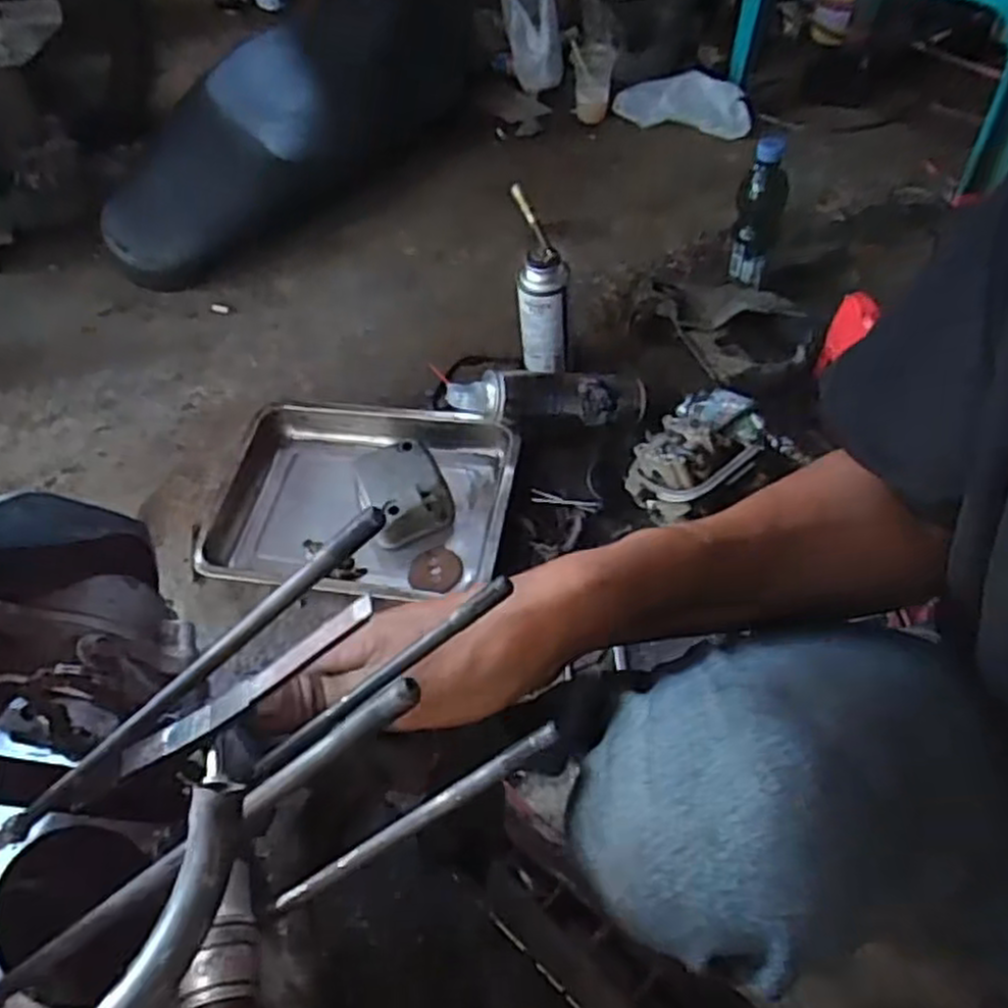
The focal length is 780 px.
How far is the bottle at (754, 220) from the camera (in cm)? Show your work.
Endpoints: (777, 133), (738, 283)
Real size ~ 20.9 cm
Size in the image = sqrt((777 - 738)**2 + (283 - 133)**2) = 155 px
Depth = focal length * real size / size in the image = 780 * 20.9 / 155 = 105.2 cm
